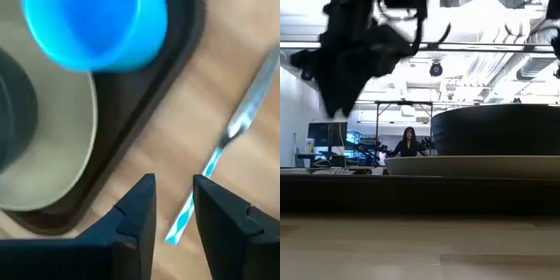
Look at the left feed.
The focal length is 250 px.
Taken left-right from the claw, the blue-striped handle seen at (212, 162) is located 5.0 cm right.
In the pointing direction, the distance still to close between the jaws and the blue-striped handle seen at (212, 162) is 14.1 cm.
